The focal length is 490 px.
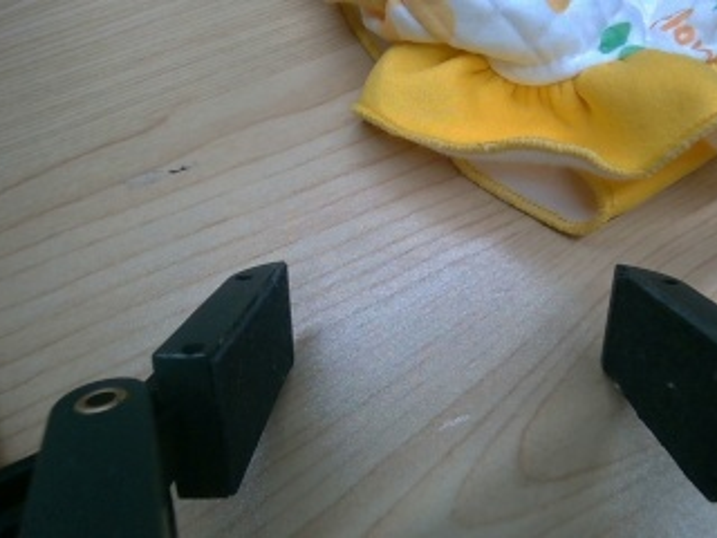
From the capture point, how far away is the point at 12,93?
155 mm

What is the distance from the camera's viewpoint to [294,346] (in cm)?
10.8

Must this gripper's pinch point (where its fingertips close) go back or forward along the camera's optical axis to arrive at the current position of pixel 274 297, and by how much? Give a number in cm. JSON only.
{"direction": "back", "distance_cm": 3.0}

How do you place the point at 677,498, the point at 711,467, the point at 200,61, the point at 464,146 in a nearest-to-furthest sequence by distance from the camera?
the point at 711,467 < the point at 677,498 < the point at 464,146 < the point at 200,61

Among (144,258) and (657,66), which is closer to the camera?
(657,66)

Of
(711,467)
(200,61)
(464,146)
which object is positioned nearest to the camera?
(711,467)

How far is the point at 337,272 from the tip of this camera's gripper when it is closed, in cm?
2.6

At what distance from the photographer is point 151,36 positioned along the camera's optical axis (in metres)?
0.165

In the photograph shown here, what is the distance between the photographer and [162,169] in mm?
136

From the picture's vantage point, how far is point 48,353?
0.367 feet

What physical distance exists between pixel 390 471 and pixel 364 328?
30mm

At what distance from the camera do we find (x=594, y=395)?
9.7cm

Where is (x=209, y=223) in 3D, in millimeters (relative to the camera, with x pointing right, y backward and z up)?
(-37, -126, 12)

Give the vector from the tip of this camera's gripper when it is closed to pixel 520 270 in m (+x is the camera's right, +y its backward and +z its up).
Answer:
(0.018, 0.000, 0.007)

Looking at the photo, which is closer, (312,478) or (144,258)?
(312,478)

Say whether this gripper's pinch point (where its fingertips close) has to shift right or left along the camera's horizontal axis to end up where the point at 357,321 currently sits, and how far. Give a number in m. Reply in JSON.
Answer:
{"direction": "left", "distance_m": 0.020}

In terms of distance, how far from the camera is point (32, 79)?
158 millimetres

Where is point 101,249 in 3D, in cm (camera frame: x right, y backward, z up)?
(-6.2, -12.4, 0.5)

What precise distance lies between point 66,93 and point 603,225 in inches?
6.25

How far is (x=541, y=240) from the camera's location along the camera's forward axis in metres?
0.116

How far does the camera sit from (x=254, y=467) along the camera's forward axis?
96mm

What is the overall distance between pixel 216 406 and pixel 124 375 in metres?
0.055

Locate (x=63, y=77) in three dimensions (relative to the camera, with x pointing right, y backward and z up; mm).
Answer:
(-90, -157, 59)

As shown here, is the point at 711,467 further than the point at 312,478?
No

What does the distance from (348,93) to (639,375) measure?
11.0 cm

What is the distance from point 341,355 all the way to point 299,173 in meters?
0.052

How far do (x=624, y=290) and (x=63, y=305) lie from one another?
0.391 feet
